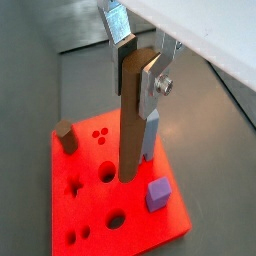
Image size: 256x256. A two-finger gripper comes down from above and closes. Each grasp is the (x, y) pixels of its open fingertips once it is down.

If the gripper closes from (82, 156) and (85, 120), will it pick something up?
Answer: No

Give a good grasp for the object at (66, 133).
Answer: [[56, 149], [80, 130]]

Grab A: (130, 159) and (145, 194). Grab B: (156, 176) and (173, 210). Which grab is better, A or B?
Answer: B

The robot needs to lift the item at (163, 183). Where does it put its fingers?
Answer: [[147, 174], [161, 226]]

